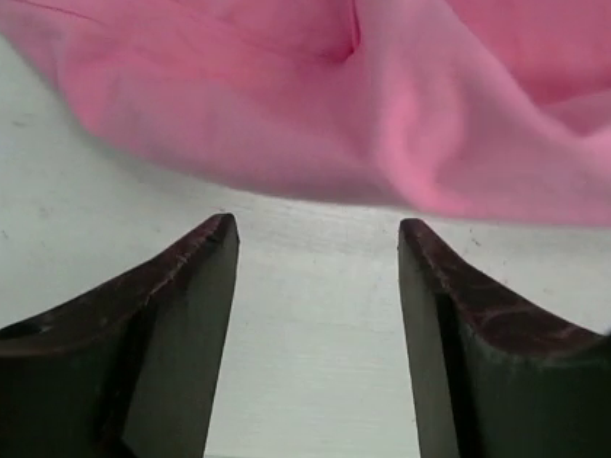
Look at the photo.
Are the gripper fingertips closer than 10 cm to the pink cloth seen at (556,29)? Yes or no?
No.
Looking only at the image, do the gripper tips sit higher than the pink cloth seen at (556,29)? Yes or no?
No.
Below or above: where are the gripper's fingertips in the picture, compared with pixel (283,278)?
Above.
